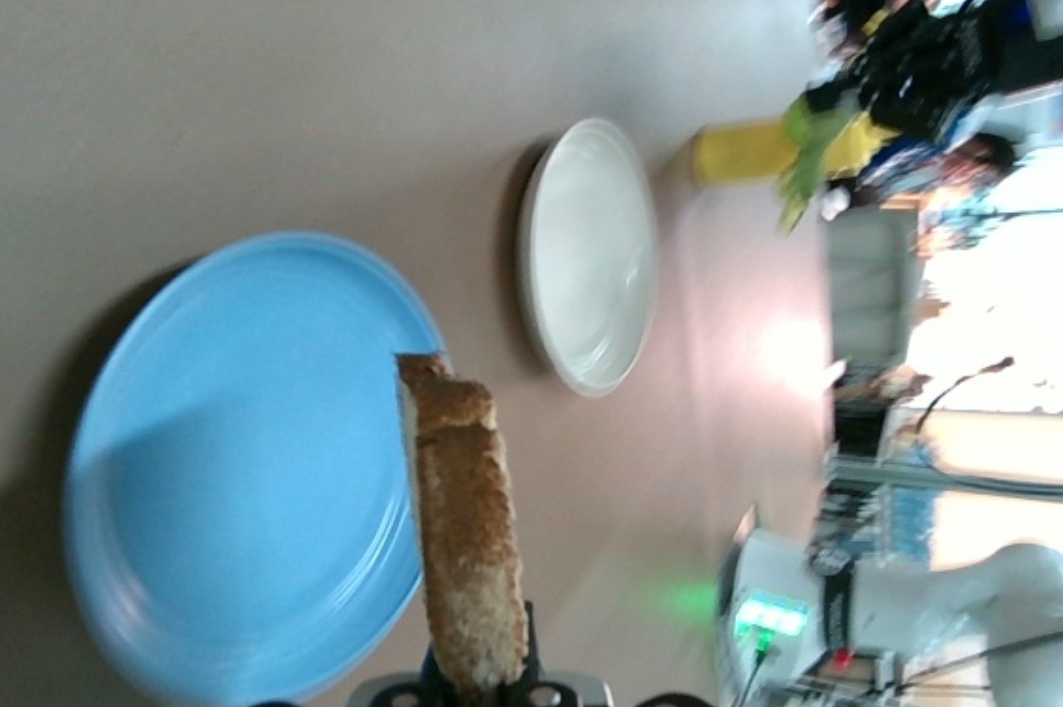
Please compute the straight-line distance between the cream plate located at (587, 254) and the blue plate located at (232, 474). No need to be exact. approx 14in
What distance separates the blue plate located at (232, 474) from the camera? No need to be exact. Somewhere near 12in.
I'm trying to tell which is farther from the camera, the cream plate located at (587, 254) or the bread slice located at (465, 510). I'd go with the cream plate.
